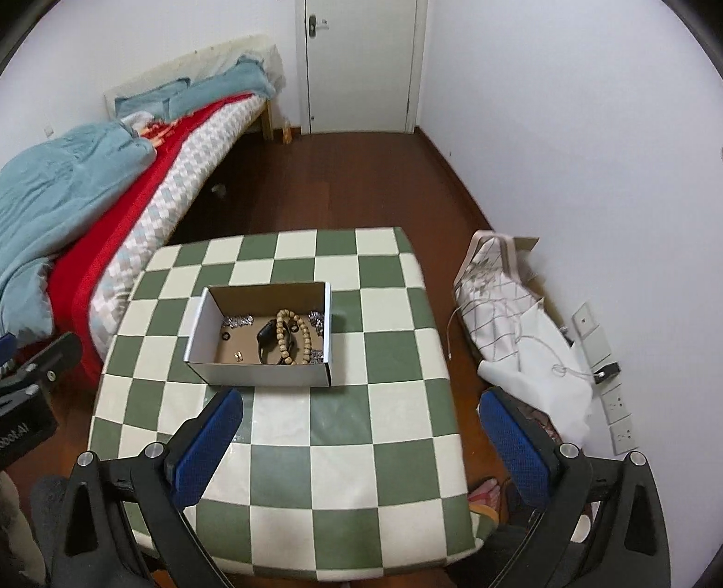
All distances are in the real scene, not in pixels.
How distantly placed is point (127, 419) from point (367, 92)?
7.850ft

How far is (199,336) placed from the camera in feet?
1.096

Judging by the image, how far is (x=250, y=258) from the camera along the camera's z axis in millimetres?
506

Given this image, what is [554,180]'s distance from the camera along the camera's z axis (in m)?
0.730

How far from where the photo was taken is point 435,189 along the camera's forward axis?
1560 mm

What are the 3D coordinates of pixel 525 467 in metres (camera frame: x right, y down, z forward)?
(0.053, 0.055, 0.068)

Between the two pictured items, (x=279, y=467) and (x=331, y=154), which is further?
(x=331, y=154)

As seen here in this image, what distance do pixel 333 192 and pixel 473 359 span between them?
1.097 metres

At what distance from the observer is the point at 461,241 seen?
1266mm

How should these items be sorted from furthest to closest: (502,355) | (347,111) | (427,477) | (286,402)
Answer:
(347,111) > (502,355) > (286,402) > (427,477)

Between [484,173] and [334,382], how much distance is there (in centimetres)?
125.7

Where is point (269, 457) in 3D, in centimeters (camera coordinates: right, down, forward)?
(-11.2, 19.7, 29.5)

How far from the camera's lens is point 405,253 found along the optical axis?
52.2 cm

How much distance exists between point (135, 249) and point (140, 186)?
0.959 feet

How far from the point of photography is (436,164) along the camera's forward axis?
5.851 ft

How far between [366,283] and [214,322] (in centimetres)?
25.0

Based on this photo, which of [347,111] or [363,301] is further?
[347,111]

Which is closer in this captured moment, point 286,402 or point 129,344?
point 286,402

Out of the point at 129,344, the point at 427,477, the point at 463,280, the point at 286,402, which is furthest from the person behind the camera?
the point at 463,280

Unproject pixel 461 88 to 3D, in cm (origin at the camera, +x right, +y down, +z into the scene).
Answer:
(55.2, -115.2, 122.4)

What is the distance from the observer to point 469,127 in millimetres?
1255

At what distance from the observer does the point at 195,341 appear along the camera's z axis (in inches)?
12.56

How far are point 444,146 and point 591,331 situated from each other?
58.12 inches
